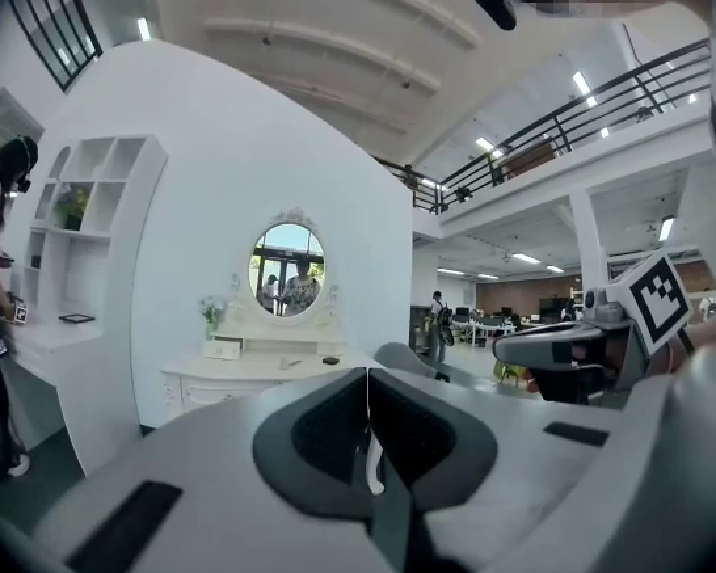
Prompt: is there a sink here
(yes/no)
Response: No

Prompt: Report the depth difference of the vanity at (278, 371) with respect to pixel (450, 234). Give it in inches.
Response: -107.5

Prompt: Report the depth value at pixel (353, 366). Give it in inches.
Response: 35.6

